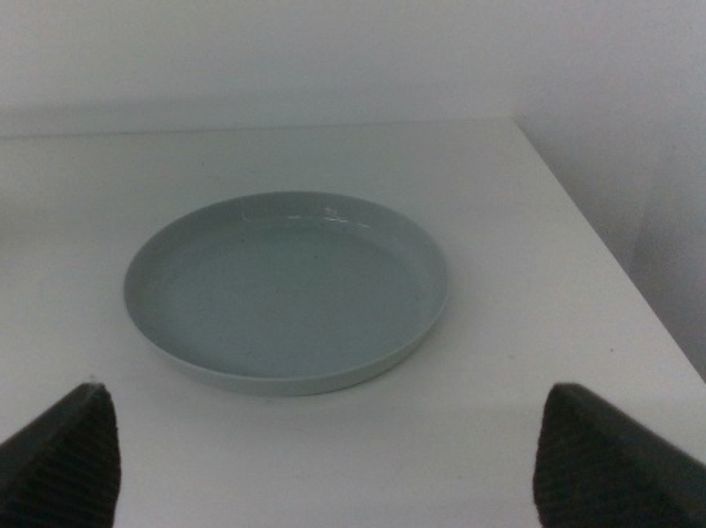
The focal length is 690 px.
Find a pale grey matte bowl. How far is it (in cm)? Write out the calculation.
Location: (285, 285)
Edge pixels: (124, 293), (446, 293)
Apparent size = 446 - 124 = 322 px
True size ≈ 17.9 cm
Depth = focal length · true size / apparent size = 690 · 17.9 / 322 = 38.4 cm
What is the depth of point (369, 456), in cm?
30.9
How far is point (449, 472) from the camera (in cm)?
30.0
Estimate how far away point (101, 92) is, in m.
0.605
